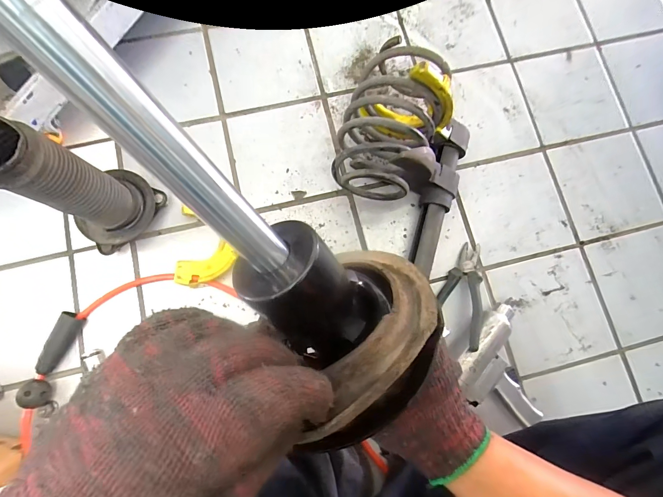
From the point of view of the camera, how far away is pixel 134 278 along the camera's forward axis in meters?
0.64

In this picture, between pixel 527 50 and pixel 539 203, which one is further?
pixel 527 50

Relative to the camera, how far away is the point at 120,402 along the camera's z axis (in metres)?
0.13

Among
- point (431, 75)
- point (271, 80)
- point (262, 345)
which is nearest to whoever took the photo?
point (262, 345)

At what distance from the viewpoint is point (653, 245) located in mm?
760

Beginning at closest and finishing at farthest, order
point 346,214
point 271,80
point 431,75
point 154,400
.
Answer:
point 154,400 < point 431,75 < point 346,214 < point 271,80

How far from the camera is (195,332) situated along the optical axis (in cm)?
16.7

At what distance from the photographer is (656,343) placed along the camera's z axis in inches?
27.08

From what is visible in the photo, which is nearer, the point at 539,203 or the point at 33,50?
the point at 33,50

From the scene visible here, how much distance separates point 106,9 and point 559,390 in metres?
1.06

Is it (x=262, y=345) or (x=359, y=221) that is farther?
(x=359, y=221)

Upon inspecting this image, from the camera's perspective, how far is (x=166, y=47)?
0.74 metres

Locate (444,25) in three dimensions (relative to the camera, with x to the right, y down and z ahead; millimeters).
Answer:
(272, -538, 826)

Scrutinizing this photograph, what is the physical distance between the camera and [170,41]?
2.449 ft

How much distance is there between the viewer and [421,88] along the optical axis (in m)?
0.55

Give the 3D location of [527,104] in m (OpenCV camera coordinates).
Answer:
(0.463, -0.340, 0.809)

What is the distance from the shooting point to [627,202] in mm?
786

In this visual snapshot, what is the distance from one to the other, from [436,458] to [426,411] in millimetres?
33

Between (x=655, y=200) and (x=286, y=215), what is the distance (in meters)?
0.88

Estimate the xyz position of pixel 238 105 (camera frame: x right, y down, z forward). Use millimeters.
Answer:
(-197, -305, 730)

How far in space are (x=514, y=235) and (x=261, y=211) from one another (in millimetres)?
512

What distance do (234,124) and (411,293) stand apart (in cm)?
61.6

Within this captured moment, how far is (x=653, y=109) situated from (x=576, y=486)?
121.9 cm
